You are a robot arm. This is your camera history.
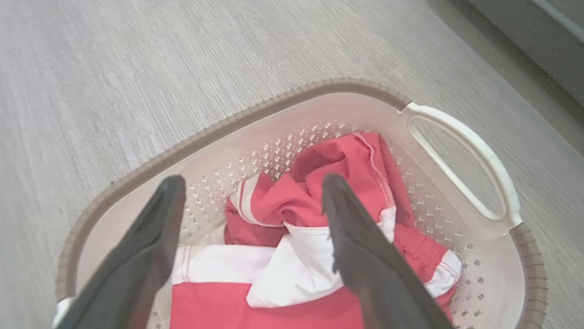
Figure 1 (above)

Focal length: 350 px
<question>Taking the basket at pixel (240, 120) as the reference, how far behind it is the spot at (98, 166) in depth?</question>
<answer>It's 0.139m deeper.</answer>
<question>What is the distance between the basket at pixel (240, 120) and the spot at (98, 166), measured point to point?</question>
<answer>It's about 0.245m.</answer>
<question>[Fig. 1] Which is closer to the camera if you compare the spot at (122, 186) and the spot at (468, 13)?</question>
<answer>That's the spot at (122, 186).</answer>
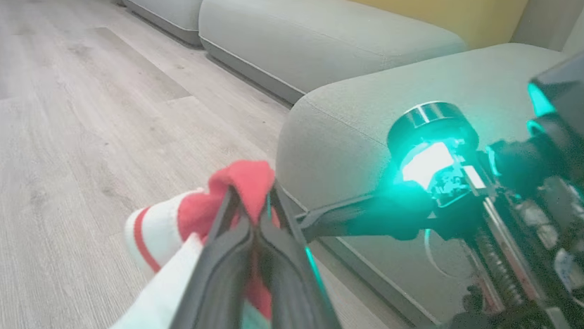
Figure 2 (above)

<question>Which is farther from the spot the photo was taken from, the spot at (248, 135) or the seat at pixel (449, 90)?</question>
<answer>My answer is the spot at (248, 135).</answer>
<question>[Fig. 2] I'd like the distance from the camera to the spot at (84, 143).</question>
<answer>1.070m or so.</answer>
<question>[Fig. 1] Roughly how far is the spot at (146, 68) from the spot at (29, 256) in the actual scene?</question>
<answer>Estimated: 0.276m.</answer>
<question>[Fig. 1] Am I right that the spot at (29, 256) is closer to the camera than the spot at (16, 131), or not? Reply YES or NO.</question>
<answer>YES.</answer>
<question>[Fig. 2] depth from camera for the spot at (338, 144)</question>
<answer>Somewhere near 0.652m.</answer>
